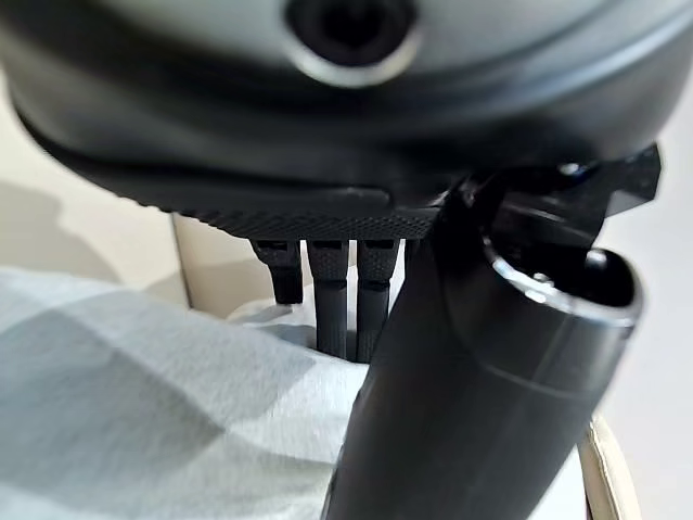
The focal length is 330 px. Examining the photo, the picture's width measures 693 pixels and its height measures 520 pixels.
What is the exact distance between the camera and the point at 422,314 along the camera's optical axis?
6.5cm

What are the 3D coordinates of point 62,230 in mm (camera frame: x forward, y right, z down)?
(242, -200, -20)

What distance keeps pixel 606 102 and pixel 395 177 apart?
0.112 ft

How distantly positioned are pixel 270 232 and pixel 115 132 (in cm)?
4.0

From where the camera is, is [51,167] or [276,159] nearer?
[276,159]

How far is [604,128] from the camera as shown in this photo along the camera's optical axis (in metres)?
0.053

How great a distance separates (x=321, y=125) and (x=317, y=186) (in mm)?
13

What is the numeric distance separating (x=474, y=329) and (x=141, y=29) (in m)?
0.065

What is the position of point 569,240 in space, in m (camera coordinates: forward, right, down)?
(0.061, 0.043, -0.004)

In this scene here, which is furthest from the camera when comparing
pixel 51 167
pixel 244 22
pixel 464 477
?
pixel 51 167

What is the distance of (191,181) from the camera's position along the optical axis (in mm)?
64

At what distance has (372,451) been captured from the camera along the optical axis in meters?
0.079

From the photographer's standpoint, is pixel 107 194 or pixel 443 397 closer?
pixel 443 397

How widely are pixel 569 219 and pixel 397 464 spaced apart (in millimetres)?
63

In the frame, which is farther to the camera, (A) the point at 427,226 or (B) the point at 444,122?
(A) the point at 427,226

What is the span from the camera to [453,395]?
62mm

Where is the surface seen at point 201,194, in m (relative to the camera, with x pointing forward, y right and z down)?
(0.068, -0.029, -0.013)

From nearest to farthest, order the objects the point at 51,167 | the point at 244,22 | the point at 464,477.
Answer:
the point at 244,22
the point at 464,477
the point at 51,167

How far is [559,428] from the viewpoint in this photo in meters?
0.059

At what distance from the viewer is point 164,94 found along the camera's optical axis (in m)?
0.051

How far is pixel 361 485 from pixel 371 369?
0.093 feet

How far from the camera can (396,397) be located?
7.2 centimetres

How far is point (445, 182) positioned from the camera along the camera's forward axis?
0.206 ft
